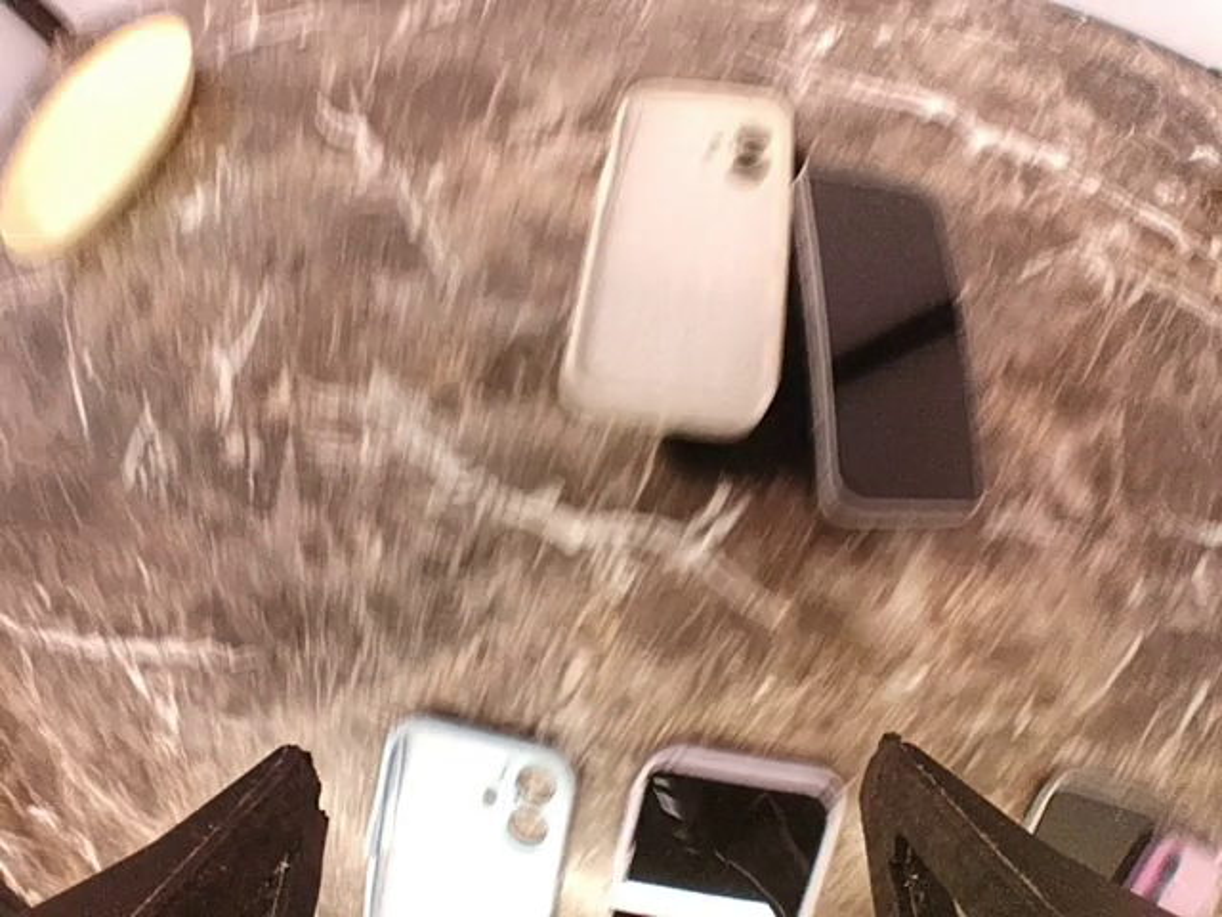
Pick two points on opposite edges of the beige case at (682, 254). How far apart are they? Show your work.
True size ≈ 7.7 cm
Edge pixels: (591, 236), (786, 275)
Size in the image = √((786 - 591)² + (275 - 236)²) = 199 px
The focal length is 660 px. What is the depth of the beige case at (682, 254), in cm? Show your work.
Distance = focal length · true size / size in the image = 660 · 7.7 / 199 = 25.5 cm
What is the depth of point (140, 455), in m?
0.28
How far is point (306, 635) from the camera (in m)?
0.25
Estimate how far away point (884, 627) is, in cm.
22.4
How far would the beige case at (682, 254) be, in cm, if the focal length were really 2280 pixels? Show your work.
Distance = focal length · true size / size in the image = 2280 · 7.7 / 199 = 88.2 cm
